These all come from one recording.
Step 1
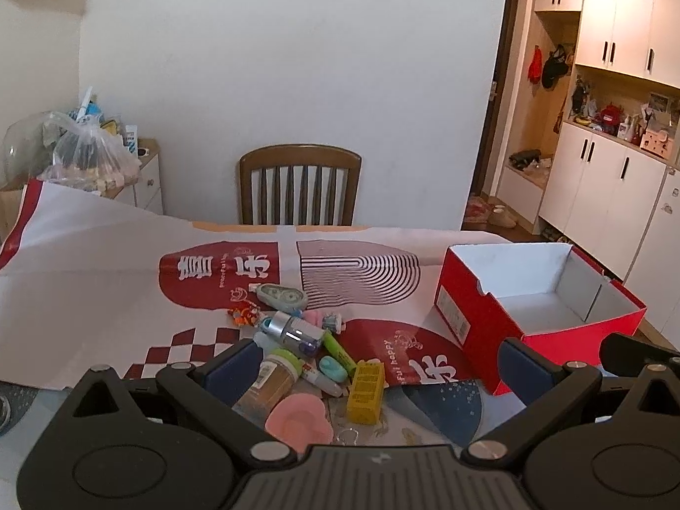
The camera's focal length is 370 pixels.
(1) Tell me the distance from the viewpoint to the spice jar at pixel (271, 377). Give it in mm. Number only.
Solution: 365
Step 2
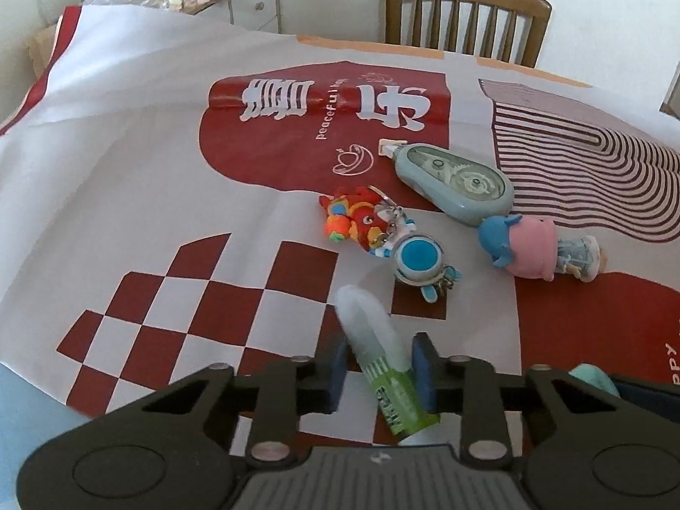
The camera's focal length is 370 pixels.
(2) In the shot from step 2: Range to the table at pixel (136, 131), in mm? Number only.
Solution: 274
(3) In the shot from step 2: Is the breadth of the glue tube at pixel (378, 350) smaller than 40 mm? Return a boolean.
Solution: True
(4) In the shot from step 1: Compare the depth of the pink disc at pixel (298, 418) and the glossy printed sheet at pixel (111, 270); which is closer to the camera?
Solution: pink disc
